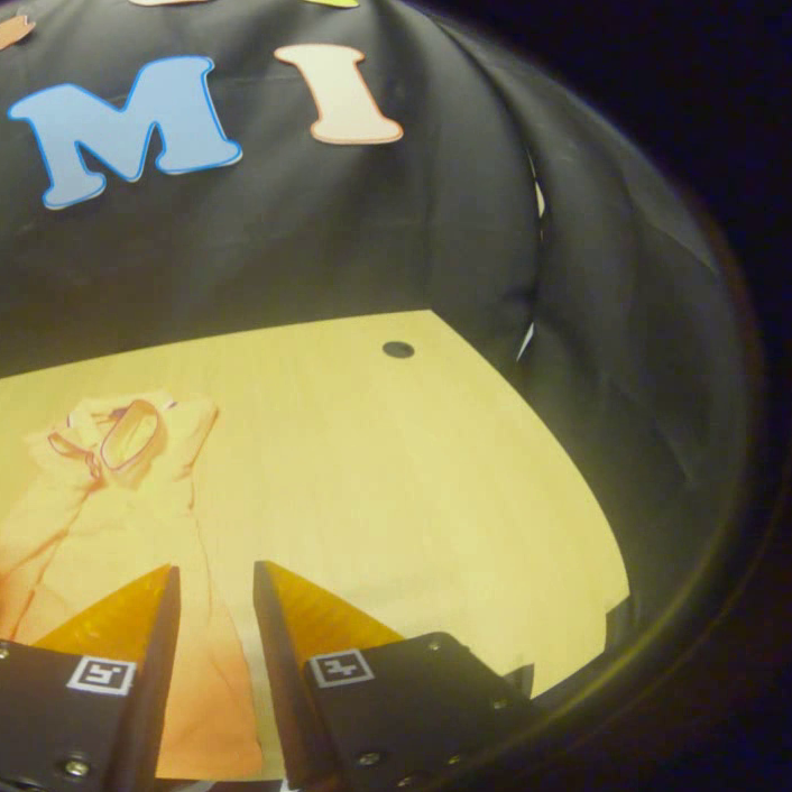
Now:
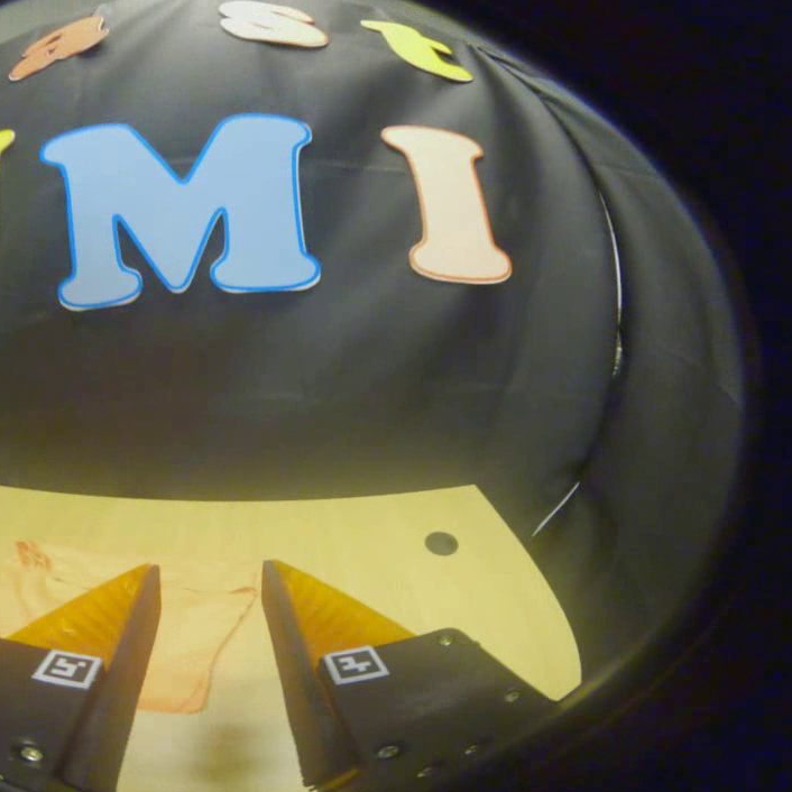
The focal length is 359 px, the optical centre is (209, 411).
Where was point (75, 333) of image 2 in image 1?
[60, 227]
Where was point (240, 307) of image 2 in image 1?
[184, 183]
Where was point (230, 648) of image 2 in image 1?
[217, 429]
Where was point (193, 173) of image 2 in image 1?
[128, 104]
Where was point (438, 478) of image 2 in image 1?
[389, 301]
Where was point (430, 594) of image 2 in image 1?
[394, 391]
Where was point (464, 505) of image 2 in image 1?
[419, 323]
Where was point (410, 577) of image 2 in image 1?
[374, 377]
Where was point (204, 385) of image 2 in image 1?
[168, 245]
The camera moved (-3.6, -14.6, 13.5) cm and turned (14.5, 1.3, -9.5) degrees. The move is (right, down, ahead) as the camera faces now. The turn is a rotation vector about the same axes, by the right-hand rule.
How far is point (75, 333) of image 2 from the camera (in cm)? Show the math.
Match in image 1: (60, 227)
Lens distortion: too large to triangulate
Estimated depth ~ 47.9 cm
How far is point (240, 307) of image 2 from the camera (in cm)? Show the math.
Match in image 1: (184, 183)
Lens distortion: too large to triangulate
Estimated depth ~ 45.7 cm
